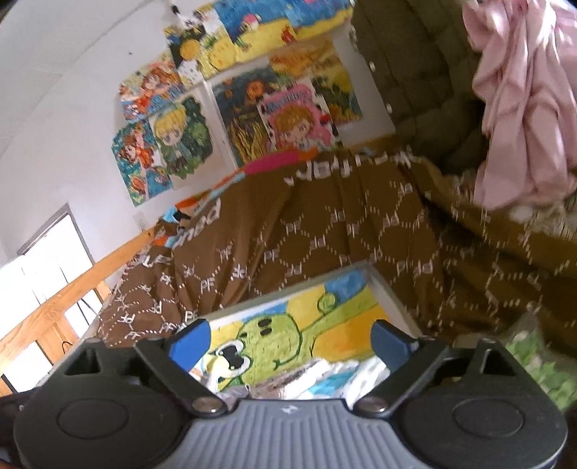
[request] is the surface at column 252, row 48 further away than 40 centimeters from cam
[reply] Yes
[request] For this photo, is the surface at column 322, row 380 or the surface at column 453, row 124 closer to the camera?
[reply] The surface at column 322, row 380
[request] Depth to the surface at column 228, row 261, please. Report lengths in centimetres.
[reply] About 58.4 centimeters
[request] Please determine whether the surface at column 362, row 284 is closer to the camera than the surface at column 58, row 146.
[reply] Yes
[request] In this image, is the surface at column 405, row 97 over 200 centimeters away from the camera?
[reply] No
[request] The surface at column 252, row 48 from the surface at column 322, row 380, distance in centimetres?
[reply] About 116.7 centimeters
